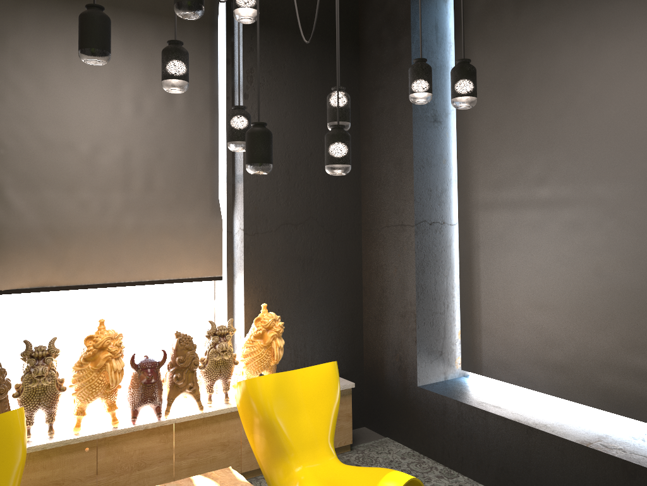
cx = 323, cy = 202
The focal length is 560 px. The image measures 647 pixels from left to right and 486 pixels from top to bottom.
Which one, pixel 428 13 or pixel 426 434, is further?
pixel 428 13

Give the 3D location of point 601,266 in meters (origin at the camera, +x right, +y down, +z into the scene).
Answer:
(1.71, 0.40, 3.44)

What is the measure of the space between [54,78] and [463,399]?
3.56m

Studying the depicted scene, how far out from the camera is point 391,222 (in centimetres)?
450

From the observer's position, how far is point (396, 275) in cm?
443

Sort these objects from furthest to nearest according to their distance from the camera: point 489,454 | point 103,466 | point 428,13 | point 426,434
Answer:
point 428,13 → point 426,434 → point 489,454 → point 103,466

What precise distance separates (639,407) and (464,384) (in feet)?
4.19

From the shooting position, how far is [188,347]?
3.52m

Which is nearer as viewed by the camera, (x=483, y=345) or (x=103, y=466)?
(x=103, y=466)

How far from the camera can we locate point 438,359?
14.2 ft

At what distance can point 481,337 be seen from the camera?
4.24 m

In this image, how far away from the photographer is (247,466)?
12.4ft

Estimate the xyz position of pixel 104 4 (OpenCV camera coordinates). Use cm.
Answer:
(-156, -141, 398)

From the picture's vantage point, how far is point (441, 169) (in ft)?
14.5

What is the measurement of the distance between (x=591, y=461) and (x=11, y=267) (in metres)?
3.64

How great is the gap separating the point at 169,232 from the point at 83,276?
26.0 inches

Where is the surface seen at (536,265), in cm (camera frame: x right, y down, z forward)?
(146, 43, 383)

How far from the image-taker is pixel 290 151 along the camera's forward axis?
449 cm

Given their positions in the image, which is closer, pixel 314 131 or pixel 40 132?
pixel 40 132

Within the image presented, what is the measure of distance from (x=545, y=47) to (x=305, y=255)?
7.66ft

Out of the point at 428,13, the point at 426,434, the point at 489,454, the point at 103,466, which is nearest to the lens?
the point at 103,466

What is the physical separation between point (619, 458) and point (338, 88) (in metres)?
2.41

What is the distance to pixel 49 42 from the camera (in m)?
3.78
